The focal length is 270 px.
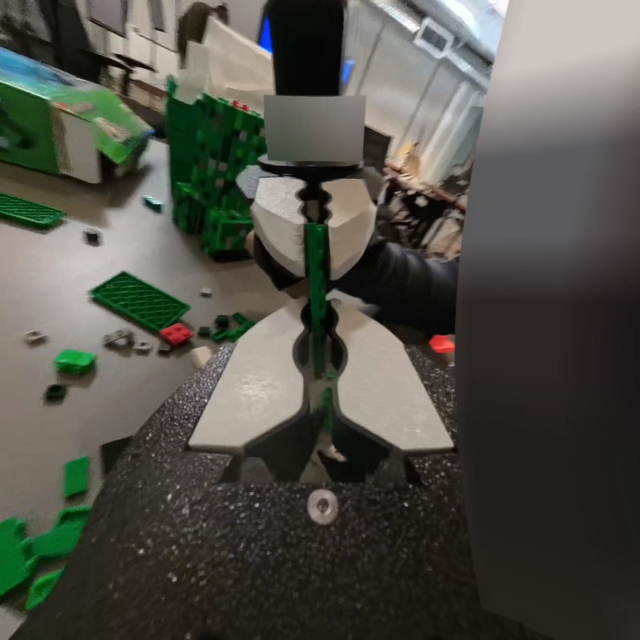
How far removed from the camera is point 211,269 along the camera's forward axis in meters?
0.291

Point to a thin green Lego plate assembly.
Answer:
[315,346]

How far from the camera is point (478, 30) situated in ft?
12.783

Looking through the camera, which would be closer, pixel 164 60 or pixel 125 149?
pixel 125 149

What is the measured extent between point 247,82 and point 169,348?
0.454m

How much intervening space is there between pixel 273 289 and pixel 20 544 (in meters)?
0.247

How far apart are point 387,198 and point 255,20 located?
3.852m

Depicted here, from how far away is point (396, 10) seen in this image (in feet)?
14.098

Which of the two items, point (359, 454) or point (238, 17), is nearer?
point (359, 454)

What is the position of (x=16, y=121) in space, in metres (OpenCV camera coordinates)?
(-0.314, -0.205, 0.277)

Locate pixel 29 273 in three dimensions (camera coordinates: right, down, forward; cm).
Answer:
(-21.6, -3.4, 20.0)

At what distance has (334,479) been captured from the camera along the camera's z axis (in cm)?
16.8

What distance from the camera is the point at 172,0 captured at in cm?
408.9

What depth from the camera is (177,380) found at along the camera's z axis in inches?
7.07

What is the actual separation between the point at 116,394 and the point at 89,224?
212 millimetres

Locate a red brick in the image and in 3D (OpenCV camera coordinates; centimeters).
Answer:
(176,334), at (-10.6, 1.1, 20.0)

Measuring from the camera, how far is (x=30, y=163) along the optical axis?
0.985 ft

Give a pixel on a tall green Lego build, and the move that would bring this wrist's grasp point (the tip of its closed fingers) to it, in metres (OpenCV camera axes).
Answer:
[207, 173], offset (-0.115, -0.141, 0.131)

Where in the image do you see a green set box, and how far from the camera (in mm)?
(52,121), 283 mm

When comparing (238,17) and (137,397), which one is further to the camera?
(238,17)

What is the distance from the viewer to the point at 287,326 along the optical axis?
0.105 m
